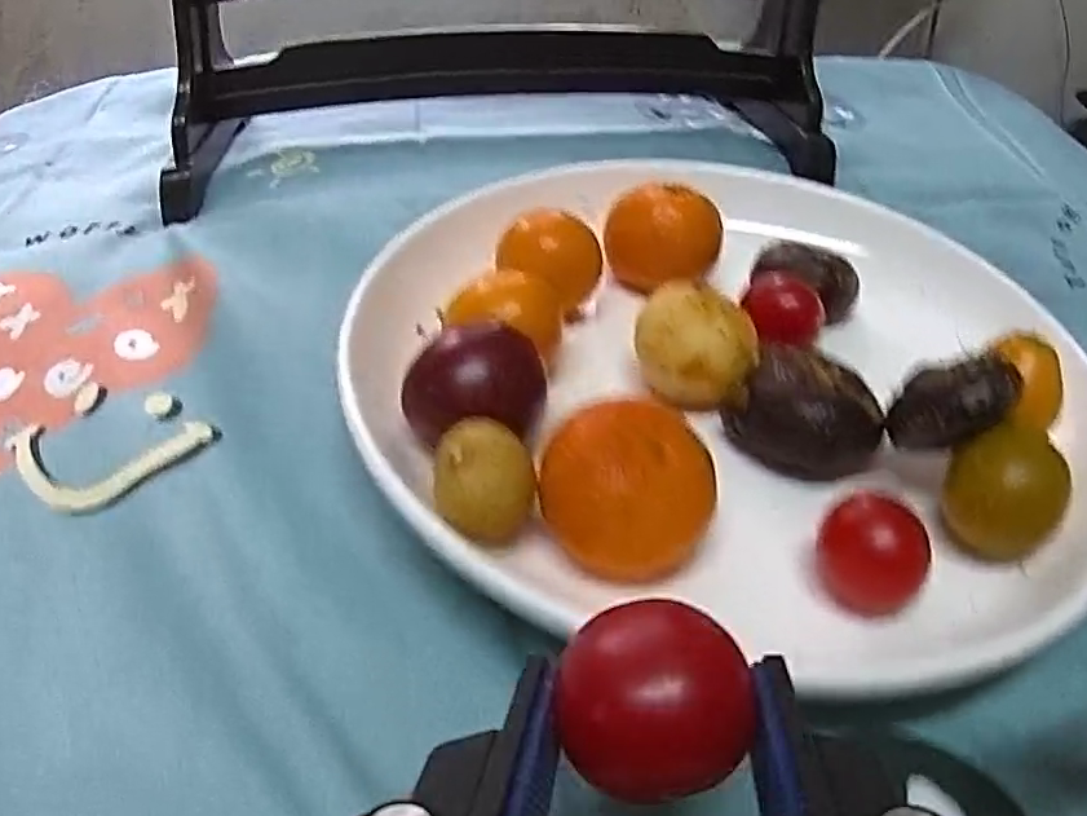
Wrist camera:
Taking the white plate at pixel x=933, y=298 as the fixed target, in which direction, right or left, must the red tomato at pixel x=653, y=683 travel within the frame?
right

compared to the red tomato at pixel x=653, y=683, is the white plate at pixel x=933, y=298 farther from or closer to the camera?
farther

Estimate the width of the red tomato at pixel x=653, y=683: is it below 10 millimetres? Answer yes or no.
no

